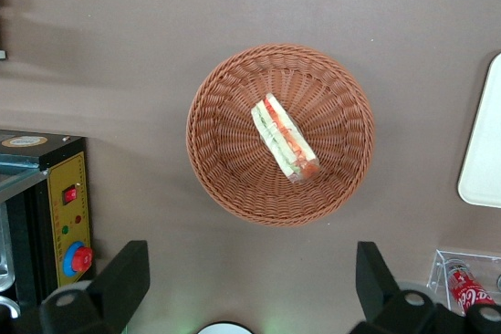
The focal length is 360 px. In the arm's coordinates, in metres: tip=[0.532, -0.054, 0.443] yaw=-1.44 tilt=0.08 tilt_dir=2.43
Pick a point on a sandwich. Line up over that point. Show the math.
Sandwich: at (285, 140)
Going straight down, the gripper lands at: (287, 112)
Offset right in the image ≈ -0.001 m
Offset up in the image ≈ -0.034 m
Image right, in the arm's axes = (cos(yaw), sin(yaw)) = (cos(-1.44), sin(-1.44)) = (0.130, -0.991)
Image up, in the arm's axes = (-sin(yaw), cos(yaw)) = (0.991, 0.130)
Move = offset right × image right + offset up × image up = -0.001 × (0.130, -0.991) + (-0.034) × (0.991, 0.130) = (-0.034, -0.003) m
Goal = tip + move = (0.532, -0.054) + (-0.034, -0.003) = (0.498, -0.057) m
Distance to move = √((-0.034)² + (-0.003)²) = 0.034 m
Already lined up (within 0.02 m)? 0.034 ≥ 0.02, so no
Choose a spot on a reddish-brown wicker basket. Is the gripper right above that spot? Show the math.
Reddish-brown wicker basket: at (216, 165)
Going straight down, the gripper lands at: (287, 112)
Offset right in the image ≈ -0.120 m
Offset up in the image ≈ -0.095 m
Image right, in the arm's axes = (cos(yaw), sin(yaw)) = (cos(-1.44), sin(-1.44)) = (0.130, -0.991)
Image up, in the arm's axes = (-sin(yaw), cos(yaw)) = (0.991, 0.130)
Move = offset right × image right + offset up × image up = -0.120 × (0.130, -0.991) + (-0.095) × (0.991, 0.130) = (-0.110, 0.107) m
Goal = tip + move = (0.532, -0.054) + (-0.110, 0.107) = (0.422, 0.053) m
Distance to move = √((-0.110)² + 0.107²) = 0.153 m
Lined up (within 0.02 m)? 0.153 ≥ 0.02, so no
